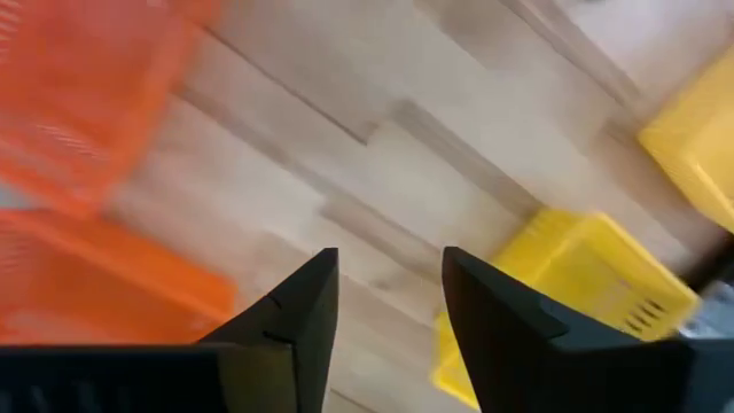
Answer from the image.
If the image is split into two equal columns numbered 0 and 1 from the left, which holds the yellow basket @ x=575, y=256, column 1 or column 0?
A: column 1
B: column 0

A

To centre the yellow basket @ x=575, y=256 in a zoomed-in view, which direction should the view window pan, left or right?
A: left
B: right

B

